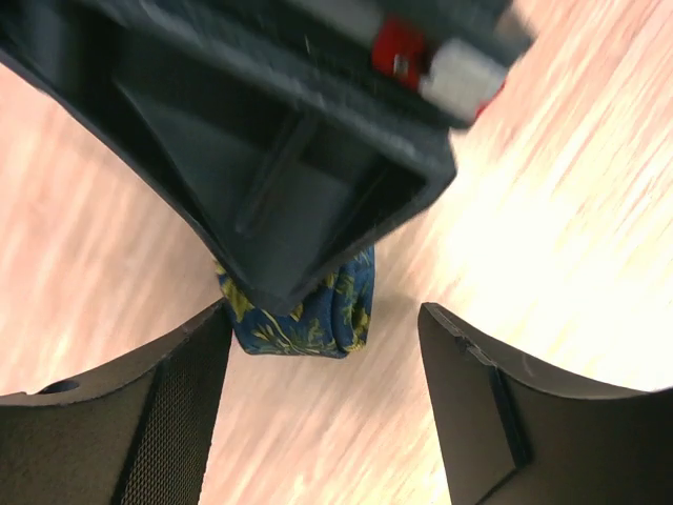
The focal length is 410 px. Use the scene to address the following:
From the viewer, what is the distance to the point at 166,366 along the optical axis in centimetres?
8.8

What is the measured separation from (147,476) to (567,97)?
165 mm

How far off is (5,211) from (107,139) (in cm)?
12.3

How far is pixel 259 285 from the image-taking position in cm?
10.7

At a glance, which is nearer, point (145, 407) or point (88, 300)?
point (145, 407)

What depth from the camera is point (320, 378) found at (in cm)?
16.9

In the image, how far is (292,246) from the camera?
0.096m

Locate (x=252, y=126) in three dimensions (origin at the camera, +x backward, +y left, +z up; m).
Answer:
(-0.076, 0.016, 0.024)

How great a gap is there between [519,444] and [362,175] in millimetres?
56

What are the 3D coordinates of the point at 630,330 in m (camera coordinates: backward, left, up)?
(-0.159, -0.114, -0.030)

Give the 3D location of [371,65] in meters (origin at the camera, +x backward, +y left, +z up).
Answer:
(-0.057, -0.005, 0.026)

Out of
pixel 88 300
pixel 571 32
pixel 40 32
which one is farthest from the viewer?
pixel 88 300

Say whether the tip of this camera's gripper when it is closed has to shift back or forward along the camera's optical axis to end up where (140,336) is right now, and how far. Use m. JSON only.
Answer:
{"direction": "forward", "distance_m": 0.019}

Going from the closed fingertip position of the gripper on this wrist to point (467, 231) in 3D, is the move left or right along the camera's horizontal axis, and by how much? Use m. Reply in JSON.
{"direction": "right", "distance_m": 0.052}

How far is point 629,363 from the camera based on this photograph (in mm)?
162

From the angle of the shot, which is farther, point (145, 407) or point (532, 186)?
point (532, 186)

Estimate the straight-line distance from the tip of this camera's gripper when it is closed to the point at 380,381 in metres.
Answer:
0.043

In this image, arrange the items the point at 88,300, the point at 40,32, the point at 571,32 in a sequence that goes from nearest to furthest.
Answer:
1. the point at 40,32
2. the point at 571,32
3. the point at 88,300

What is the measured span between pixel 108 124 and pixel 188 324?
0.061m

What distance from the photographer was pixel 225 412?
0.174 meters

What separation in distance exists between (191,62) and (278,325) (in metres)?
0.080

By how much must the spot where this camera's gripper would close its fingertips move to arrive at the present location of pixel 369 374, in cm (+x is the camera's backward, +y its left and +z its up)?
(-1.8, -1.6, -3.0)

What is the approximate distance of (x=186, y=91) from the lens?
7.2cm

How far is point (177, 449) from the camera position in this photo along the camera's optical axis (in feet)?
0.306

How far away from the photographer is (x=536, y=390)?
66 millimetres

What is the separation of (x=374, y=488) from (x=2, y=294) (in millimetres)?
176
